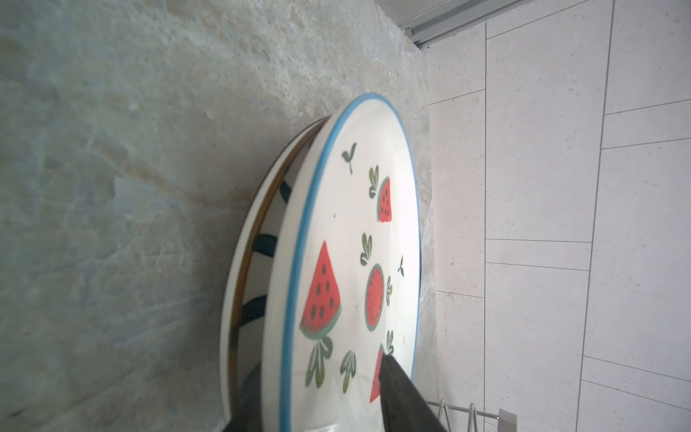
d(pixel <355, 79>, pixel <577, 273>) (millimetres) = 392
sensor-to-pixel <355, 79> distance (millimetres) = 201
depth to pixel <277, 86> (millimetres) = 137
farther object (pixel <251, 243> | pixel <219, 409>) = pixel <219, 409>
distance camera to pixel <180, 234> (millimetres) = 100
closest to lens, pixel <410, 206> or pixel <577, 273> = pixel <410, 206>
